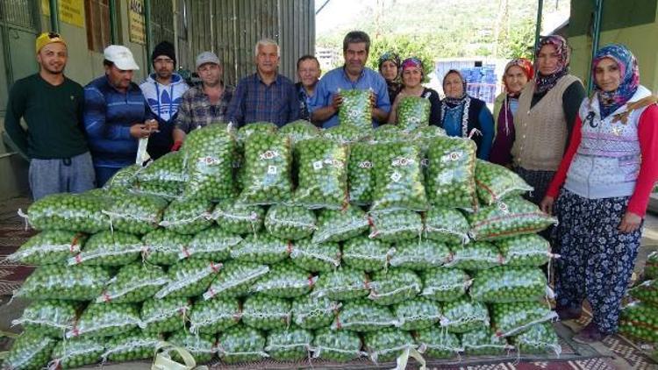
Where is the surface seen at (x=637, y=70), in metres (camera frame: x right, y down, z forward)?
(1.50, -0.56, 2.25)

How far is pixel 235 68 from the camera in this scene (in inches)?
404

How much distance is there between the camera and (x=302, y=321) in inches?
81.6

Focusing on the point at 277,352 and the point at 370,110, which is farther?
the point at 370,110

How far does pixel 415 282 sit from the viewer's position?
2.05 m

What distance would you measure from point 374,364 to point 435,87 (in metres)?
20.3

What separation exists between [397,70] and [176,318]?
114 inches

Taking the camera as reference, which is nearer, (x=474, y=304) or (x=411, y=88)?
(x=474, y=304)

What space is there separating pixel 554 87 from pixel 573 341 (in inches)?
55.6

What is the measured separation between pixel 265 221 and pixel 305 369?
27.7 inches

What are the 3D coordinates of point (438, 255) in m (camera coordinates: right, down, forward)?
(0.48, 0.31, 2.05)

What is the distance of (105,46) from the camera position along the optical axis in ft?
23.4

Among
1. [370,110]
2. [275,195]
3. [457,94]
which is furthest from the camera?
[457,94]

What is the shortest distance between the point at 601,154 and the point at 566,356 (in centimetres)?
100

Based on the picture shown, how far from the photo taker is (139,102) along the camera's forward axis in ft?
10.5

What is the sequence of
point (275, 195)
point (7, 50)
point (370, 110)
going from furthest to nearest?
point (7, 50), point (370, 110), point (275, 195)

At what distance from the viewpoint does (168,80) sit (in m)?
3.53

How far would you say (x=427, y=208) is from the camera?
6.66 feet

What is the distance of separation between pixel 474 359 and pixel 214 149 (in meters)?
1.54

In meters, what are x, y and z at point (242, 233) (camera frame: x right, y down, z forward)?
(-0.38, 0.22, 2.05)

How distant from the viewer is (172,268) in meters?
2.04

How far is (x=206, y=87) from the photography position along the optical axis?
11.1ft

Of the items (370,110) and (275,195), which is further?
(370,110)
